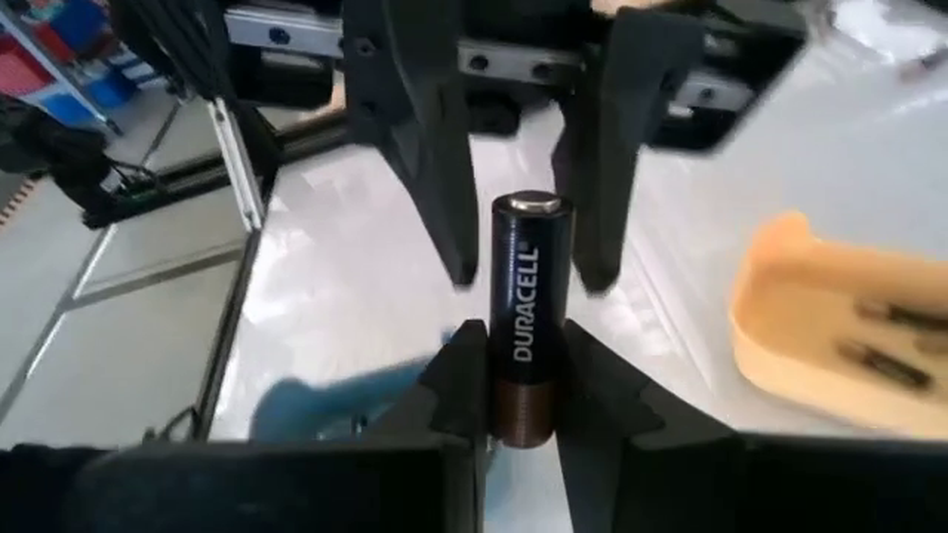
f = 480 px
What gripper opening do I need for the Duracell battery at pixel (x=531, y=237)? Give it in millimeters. 13 mm.
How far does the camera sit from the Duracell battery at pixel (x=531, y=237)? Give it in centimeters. 8.3 cm.
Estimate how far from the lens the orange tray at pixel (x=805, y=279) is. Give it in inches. 12.2 in.
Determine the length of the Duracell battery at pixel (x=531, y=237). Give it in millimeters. 49 mm.
